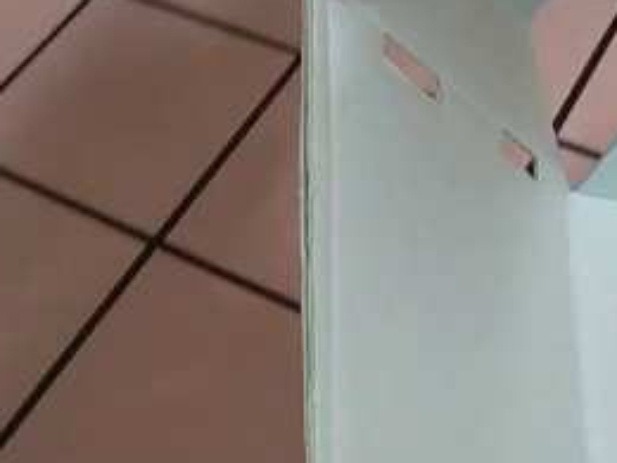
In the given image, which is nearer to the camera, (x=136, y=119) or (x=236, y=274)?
(x=236, y=274)

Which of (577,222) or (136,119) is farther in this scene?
(136,119)

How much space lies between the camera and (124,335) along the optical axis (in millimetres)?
300

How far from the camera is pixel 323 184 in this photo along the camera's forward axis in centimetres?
12.2

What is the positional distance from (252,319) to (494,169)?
132mm

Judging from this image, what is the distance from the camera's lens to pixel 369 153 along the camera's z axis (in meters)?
0.142

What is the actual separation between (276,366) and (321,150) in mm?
172

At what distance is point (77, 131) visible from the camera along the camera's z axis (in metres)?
0.356

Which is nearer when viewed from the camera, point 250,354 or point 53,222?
point 250,354

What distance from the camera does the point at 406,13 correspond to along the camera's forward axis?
0.549 feet

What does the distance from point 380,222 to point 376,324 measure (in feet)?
0.056

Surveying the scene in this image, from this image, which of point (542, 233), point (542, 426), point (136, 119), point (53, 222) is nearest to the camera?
point (542, 426)

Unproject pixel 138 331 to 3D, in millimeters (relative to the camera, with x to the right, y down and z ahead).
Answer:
(-55, 32, 301)

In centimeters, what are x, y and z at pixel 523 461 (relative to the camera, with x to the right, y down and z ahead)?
(3.9, 4.2, 16.7)

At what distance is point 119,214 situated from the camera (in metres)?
0.330

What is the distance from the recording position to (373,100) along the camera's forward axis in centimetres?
14.8

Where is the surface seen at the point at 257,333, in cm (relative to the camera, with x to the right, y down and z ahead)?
(-1.6, 3.2, 29.6)

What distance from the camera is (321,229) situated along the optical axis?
120 millimetres

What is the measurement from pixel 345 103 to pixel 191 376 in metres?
0.169

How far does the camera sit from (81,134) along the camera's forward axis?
35.5cm

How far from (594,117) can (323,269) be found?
245 millimetres

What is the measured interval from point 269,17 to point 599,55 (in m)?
0.128

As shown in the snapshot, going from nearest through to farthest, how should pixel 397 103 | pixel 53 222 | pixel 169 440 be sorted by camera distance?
pixel 397 103 → pixel 169 440 → pixel 53 222
